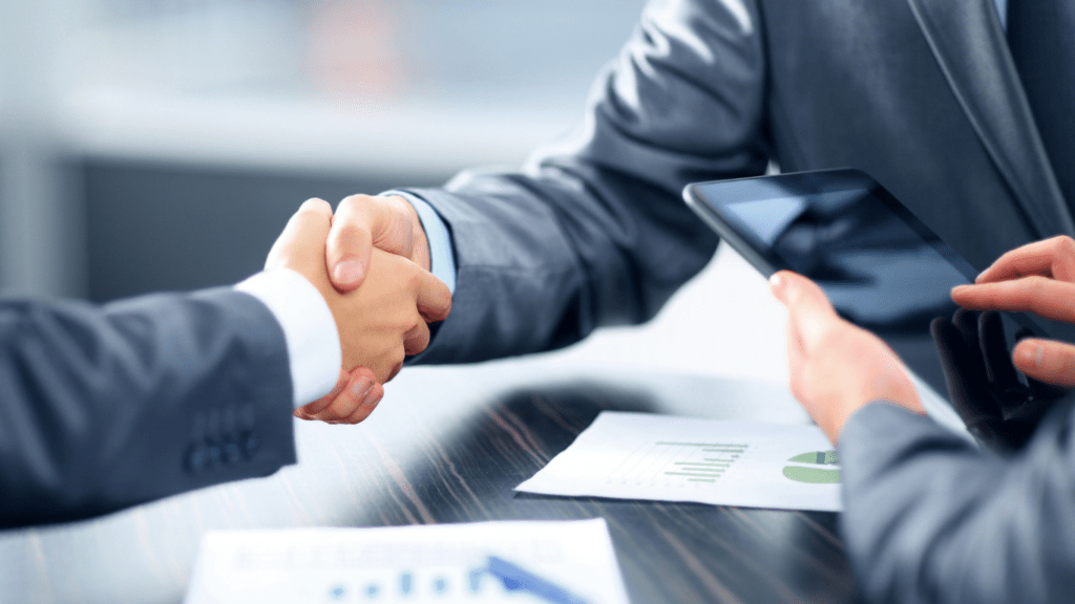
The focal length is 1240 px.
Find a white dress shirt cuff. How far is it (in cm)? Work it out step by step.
Pixel: (301, 330)
Endpoints: (274, 268), (328, 392)
Size in the image = √((328 - 274)² + (392 - 268)²) = 135 px
Physical size ≈ 7.6 cm
Distance = focal length × physical size / size in the image = 1240 × 7.6 / 135 = 69.8 cm
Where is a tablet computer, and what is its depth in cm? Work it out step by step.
Pixel: (848, 256)
Endpoints: (690, 185), (1041, 333)
Size in the image = √((1041 - 690)² + (333 - 185)²) = 381 px
Physical size ≈ 22.1 cm
Distance = focal length × physical size / size in the image = 1240 × 22.1 / 381 = 71.9 cm
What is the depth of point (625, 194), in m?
1.06
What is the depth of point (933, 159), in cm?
97.2
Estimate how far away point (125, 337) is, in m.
0.61
